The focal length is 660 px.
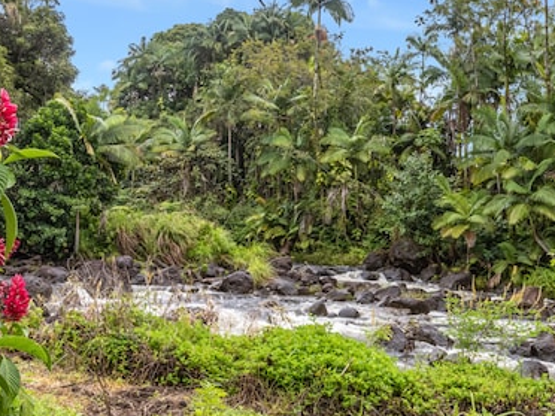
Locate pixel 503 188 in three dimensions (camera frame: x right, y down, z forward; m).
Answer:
(6.55, -0.55, 19.23)

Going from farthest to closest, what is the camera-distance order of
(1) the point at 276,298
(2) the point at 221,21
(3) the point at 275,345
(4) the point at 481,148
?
1. (2) the point at 221,21
2. (4) the point at 481,148
3. (1) the point at 276,298
4. (3) the point at 275,345

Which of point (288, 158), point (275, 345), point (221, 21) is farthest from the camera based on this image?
point (221, 21)

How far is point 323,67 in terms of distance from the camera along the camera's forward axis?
26.1 metres

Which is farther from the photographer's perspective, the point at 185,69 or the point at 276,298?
the point at 185,69

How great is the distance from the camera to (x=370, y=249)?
22.9m

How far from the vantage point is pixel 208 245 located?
66.4 ft

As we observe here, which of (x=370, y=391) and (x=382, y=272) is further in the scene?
(x=382, y=272)

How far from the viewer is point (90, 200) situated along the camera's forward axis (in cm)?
1991

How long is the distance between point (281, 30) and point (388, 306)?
1094 inches

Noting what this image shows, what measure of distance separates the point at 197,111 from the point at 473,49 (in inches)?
632

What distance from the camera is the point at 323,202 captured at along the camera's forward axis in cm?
2441

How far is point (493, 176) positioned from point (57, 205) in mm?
12807

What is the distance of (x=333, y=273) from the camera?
66.6ft

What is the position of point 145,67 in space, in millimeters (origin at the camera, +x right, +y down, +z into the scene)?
(-8777, -9289, 44022)

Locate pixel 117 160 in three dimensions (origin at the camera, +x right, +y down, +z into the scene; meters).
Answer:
(-5.08, -1.50, 20.82)

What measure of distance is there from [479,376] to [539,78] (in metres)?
17.0

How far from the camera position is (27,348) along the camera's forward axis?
2.92 metres

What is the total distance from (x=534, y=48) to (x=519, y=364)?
16.4 metres

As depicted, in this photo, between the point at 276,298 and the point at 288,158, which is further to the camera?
the point at 288,158

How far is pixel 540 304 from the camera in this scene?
14270 millimetres

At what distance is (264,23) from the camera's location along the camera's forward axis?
39153 millimetres

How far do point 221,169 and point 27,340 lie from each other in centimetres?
2591
